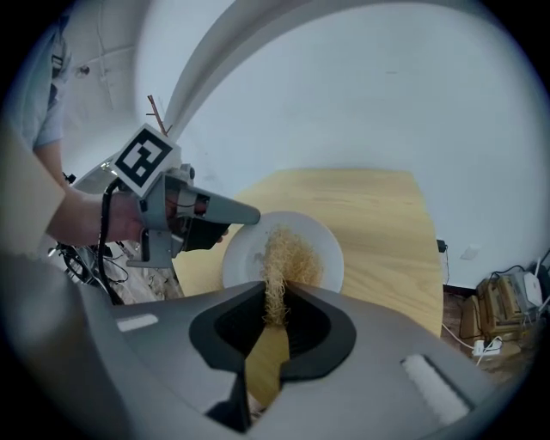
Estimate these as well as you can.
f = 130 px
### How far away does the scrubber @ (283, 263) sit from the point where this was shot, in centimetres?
Around 10.3 centimetres

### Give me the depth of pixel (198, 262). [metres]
Around 0.233 metres

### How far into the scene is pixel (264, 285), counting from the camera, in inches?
Around 3.7 inches

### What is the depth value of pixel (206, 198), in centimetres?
Around 13.4 centimetres

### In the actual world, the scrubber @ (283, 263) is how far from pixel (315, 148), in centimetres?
Around 51.2 centimetres

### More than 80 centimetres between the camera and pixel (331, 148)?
No

